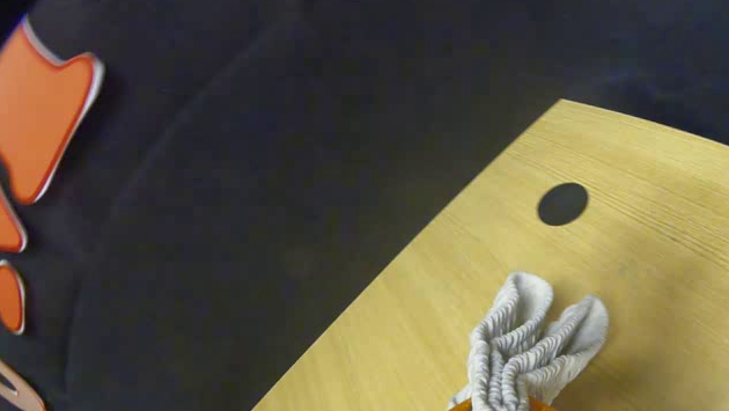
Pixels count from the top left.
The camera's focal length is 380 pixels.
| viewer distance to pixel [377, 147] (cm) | 41.6 |
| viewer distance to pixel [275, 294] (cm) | 45.7 |
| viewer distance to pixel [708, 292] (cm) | 14.8 |
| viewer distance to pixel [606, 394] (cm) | 16.1 |
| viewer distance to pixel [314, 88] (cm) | 35.7 |
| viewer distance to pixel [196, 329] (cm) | 44.1 |
